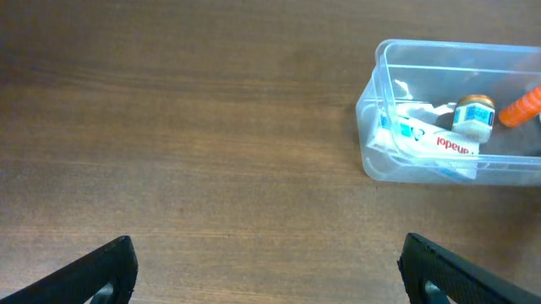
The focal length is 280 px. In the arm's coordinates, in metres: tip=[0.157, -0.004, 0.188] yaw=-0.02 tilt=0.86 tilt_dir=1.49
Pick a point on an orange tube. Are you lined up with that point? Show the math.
Orange tube: pixel (522, 110)
Going straight down, the gripper lands at: (255, 263)
Error right in the image: about 0.324 m
Error up in the image: about 0.177 m
Image right, in the arm's axes = (cos(yaw), sin(yaw)) = (cos(-0.02), sin(-0.02)) = (1.000, -0.020)
Image up, in the arm's axes = (-sin(yaw), cos(yaw)) = (0.020, 1.000)
Move = error right * image right + error up * image up = 0.324 * (1.000, -0.020) + 0.177 * (0.020, 1.000) = (0.328, 0.171) m
Target = tip + move = (0.157, -0.004) + (0.328, 0.171) = (0.485, 0.167) m
Distance to move = sqrt(0.328^2 + 0.171^2) = 0.370 m
Lined up (within 0.02 m)? 0.370 >= 0.02, so no
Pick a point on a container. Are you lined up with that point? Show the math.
Container: pixel (428, 73)
Going straight down, the gripper lands at: (255, 263)
Error right in the image: about 0.194 m
Error up in the image: about 0.206 m
Image right, in the arm's axes = (cos(yaw), sin(yaw)) = (cos(-0.02), sin(-0.02)) = (1.000, -0.020)
Image up, in the arm's axes = (-sin(yaw), cos(yaw)) = (0.020, 1.000)
Move = error right * image right + error up * image up = 0.194 * (1.000, -0.020) + 0.206 * (0.020, 1.000) = (0.198, 0.202) m
Target = tip + move = (0.157, -0.004) + (0.198, 0.202) = (0.355, 0.198) m
Distance to move = sqrt(0.198^2 + 0.202^2) = 0.283 m
Lined up (within 0.02 m)? 0.283 >= 0.02, so no
